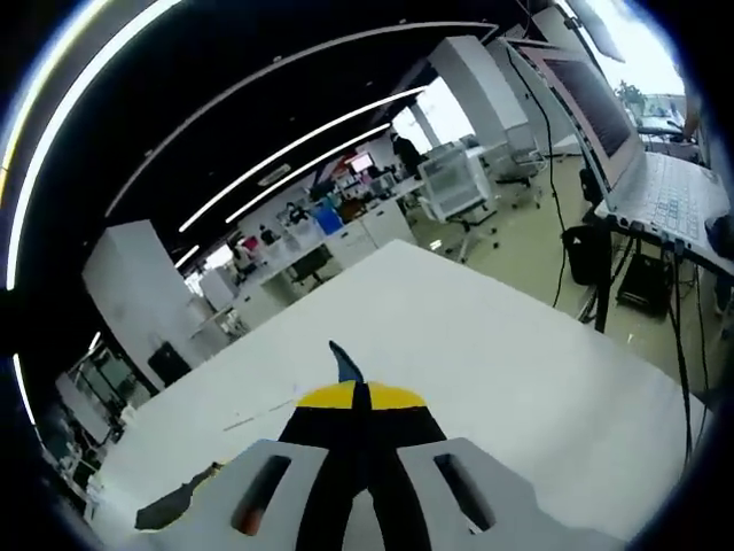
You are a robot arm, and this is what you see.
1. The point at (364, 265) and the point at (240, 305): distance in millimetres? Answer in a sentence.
The distance separating the point at (364, 265) and the point at (240, 305) is roughly 1834 mm.
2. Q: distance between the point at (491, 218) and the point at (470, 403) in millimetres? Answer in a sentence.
Measured in 3D, the distance from the point at (491, 218) to the point at (470, 403) is 2711 mm.
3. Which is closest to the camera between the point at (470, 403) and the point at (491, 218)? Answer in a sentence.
Looking at the point at (470, 403) and the point at (491, 218), the camera sits closer to the point at (470, 403).
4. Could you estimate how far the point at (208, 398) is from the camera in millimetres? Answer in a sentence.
Seen from the camera, the point at (208, 398) lies at a depth of 649 mm.
